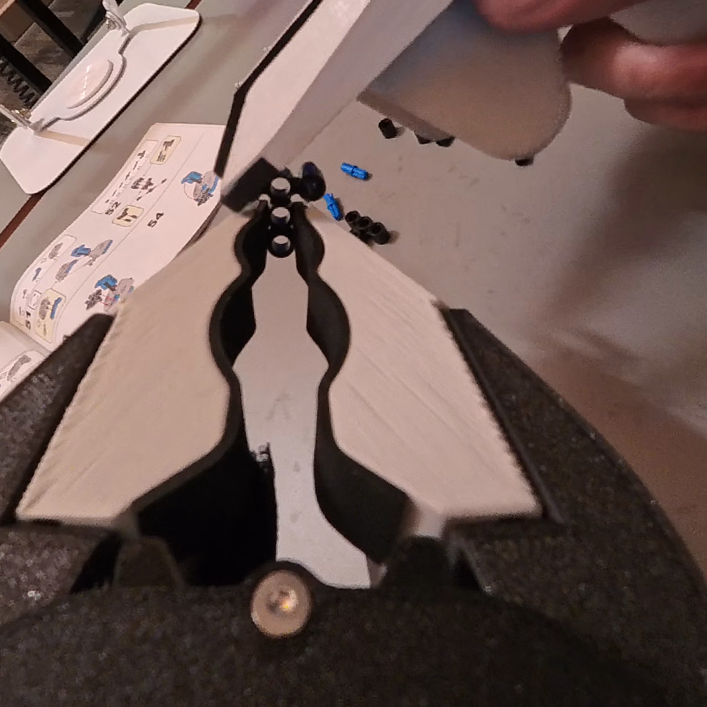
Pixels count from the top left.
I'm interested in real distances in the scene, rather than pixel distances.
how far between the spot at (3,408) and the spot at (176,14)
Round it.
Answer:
Roughly 20 inches.
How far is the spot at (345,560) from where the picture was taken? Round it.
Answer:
Maybe 8 inches.
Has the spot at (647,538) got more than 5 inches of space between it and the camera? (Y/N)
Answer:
N
